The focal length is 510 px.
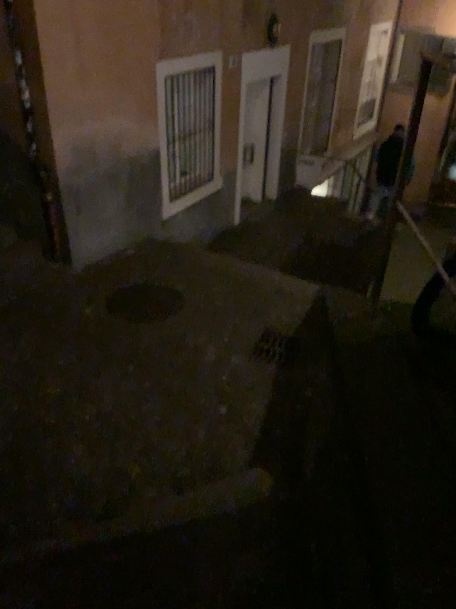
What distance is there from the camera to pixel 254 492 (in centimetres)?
264

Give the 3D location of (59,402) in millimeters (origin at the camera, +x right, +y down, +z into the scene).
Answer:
(-1179, 731, 3562)

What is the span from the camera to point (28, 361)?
3.95m

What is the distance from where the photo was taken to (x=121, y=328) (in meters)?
4.42

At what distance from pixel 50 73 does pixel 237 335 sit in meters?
2.80

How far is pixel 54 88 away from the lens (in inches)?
178

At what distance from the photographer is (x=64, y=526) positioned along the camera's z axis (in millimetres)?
2629

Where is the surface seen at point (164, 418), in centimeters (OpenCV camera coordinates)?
(-43, 82, 346)

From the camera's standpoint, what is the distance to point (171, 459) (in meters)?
3.13

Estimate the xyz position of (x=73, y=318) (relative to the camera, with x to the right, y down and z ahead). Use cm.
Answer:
(-137, 19, 452)

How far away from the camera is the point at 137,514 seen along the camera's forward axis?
2.69 metres

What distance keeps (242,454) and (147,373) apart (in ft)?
3.59

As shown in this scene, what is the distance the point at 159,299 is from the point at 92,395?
1470 mm

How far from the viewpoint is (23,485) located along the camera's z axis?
2924 millimetres

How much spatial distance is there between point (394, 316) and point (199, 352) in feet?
7.99

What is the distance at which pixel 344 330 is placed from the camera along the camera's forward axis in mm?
1849
